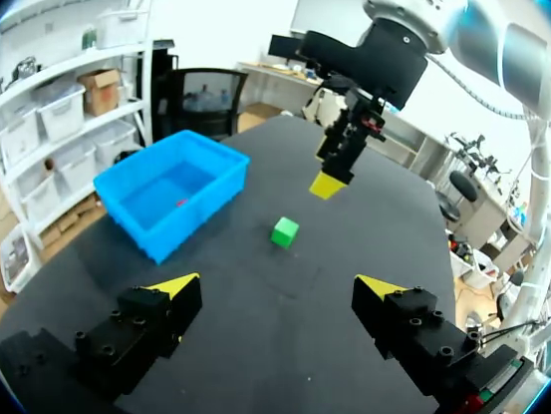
Depth-wise, of pixel column 210, row 261 and pixel column 232, row 103, the nearer is pixel column 210, row 261.
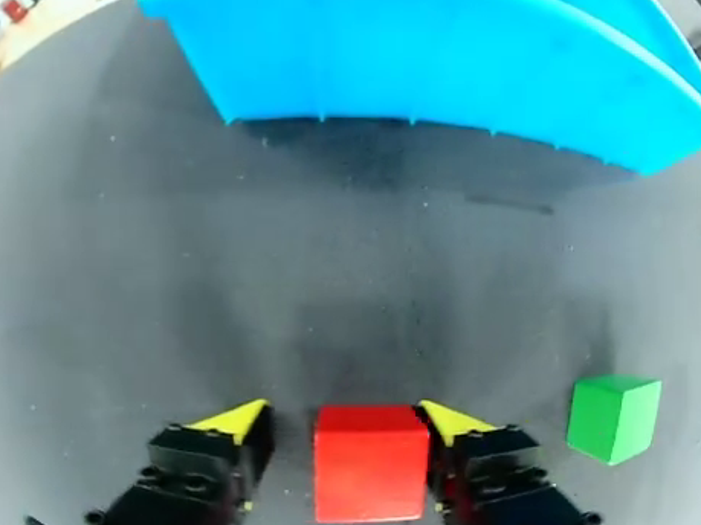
Depth-wise, of pixel column 335, row 272 and pixel column 214, row 429, the nearer is pixel column 214, row 429.
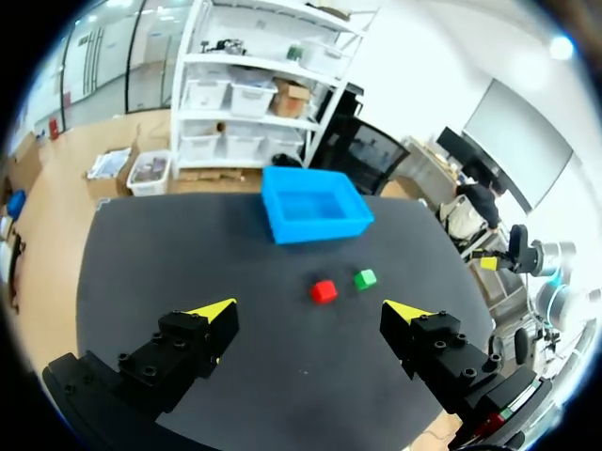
Depth-wise, of pixel column 262, row 68 and pixel column 441, row 178, the nearer is pixel column 262, row 68.
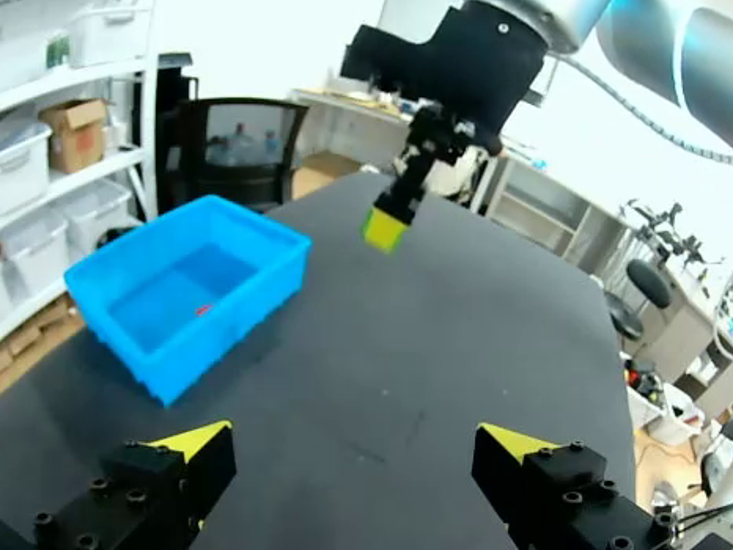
Depth-wise, of pixel column 488, row 291 and pixel column 332, row 30, the nearer is pixel column 488, row 291.
